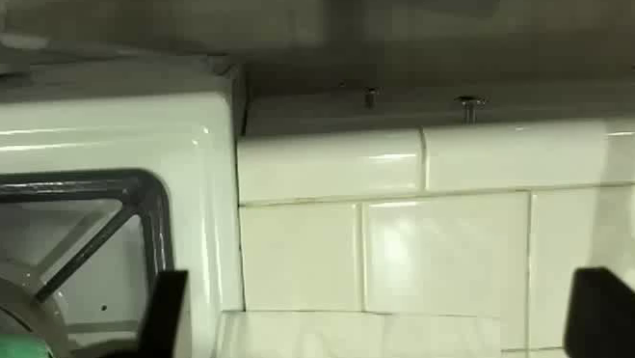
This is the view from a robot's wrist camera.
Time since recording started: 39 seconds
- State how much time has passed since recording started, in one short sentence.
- 39 seconds have passed since recording started.
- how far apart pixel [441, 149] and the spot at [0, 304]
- 28.8 centimeters
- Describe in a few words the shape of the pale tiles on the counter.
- Rectangular
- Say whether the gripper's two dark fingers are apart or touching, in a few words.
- Apart, with a wide gap
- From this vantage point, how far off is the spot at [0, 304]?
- 38.3 centimeters
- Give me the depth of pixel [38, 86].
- 46.7 centimeters
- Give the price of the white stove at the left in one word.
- Unknown
